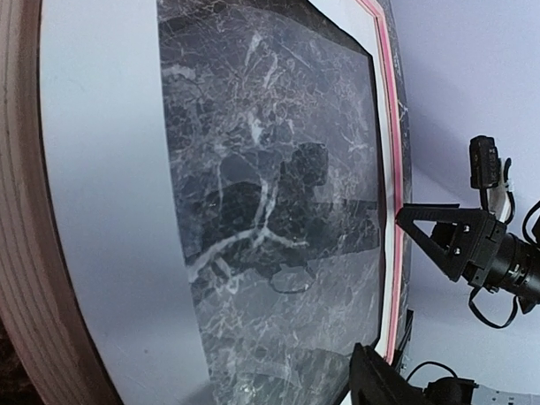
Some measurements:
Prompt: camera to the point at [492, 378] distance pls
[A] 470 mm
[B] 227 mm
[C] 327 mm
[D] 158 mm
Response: A

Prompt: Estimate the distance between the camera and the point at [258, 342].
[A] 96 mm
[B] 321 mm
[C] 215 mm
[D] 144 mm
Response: D

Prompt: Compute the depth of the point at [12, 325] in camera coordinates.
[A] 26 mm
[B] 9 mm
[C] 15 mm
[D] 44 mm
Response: D

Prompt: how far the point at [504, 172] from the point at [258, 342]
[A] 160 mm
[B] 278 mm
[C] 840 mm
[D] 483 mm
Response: B

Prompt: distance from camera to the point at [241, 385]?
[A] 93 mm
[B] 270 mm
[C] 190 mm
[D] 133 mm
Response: D

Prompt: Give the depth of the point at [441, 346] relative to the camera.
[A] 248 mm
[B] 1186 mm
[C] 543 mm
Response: C

